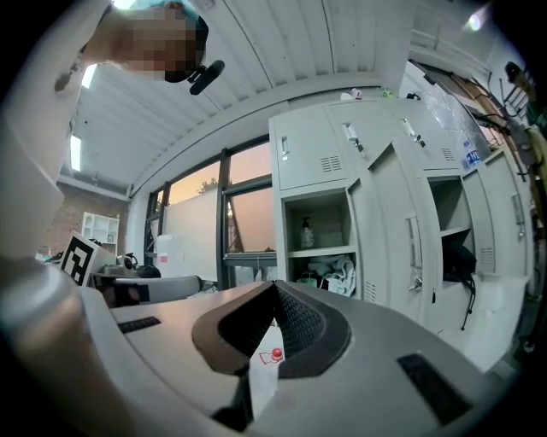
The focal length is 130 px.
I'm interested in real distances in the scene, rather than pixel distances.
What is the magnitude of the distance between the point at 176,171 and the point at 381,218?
114.60 inches

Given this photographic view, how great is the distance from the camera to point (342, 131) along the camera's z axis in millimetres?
445

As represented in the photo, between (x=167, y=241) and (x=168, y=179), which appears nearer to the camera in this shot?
(x=167, y=241)

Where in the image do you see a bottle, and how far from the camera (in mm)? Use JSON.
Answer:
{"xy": [306, 233], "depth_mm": 661}

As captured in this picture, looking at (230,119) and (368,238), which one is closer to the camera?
(368,238)

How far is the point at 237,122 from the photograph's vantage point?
4.398ft

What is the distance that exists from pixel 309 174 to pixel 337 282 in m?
0.470

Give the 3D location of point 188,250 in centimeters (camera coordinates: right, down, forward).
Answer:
(-124.1, 48.2, 165.8)

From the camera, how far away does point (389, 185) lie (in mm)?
218

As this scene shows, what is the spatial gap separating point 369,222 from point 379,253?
3.46 inches

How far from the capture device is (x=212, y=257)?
1456mm

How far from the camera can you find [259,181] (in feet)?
4.475

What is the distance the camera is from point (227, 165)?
1.692 m

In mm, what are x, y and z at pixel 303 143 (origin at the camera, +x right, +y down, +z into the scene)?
(129, -315, 499)

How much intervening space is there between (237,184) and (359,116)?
133.3 cm

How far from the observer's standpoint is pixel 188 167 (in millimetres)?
2002

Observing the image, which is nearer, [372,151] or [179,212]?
[372,151]

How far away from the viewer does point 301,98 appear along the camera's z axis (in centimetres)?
112.6
